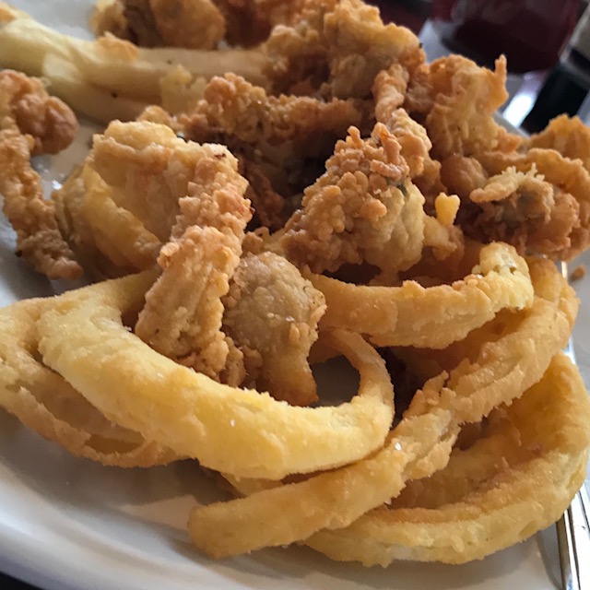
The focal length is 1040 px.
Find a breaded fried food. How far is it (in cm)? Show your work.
Position in the image: (198, 267)
Edge pixels: (178, 361), (224, 147)
Apparent size = √((224 - 178)² + (361 - 147)²) = 219 px
Physical size ≈ 4.7 cm
Distance from the camera = focal length · physical size / apparent size = 1040 · 4.7 / 219 = 22.3 cm
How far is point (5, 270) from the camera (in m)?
0.27
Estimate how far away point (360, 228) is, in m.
0.26
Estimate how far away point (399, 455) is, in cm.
22.7
